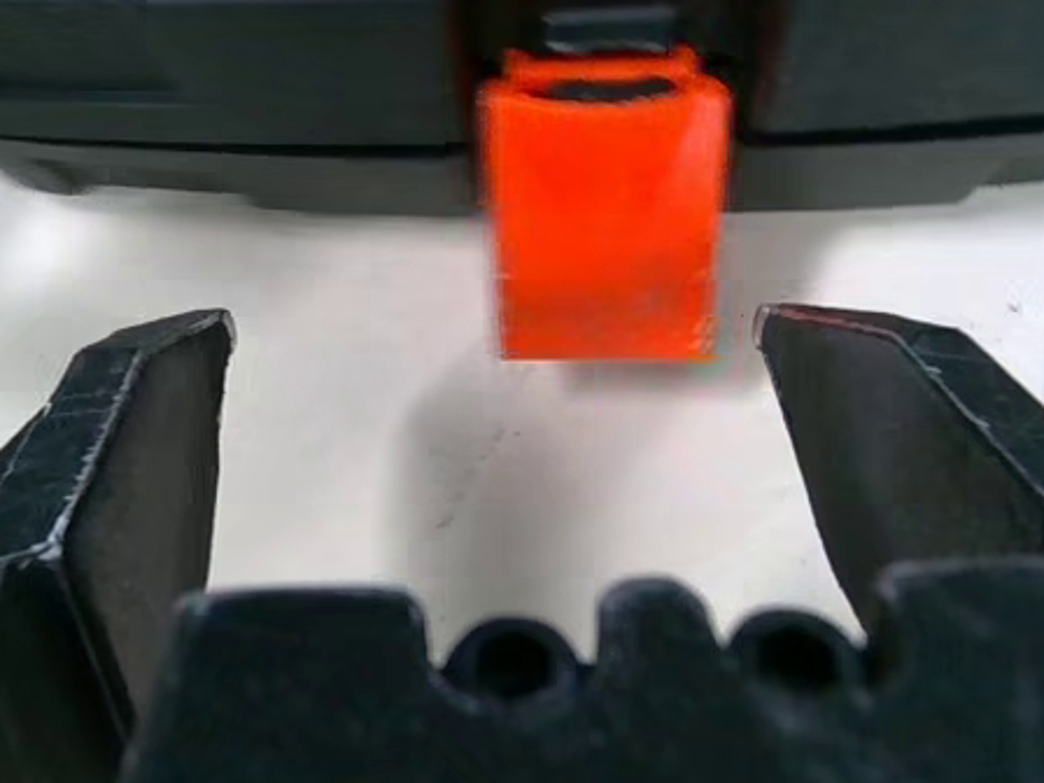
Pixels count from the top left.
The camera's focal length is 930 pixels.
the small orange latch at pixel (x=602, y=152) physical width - 0.027 m
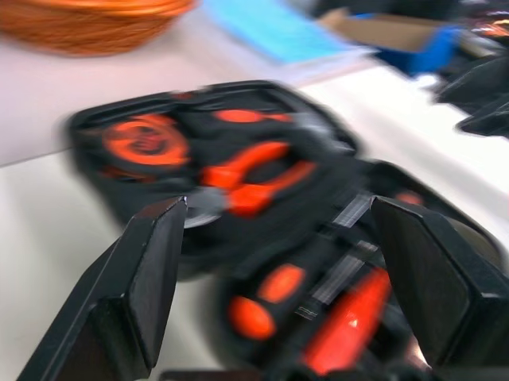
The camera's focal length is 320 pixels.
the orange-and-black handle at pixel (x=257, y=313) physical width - 0.026 m
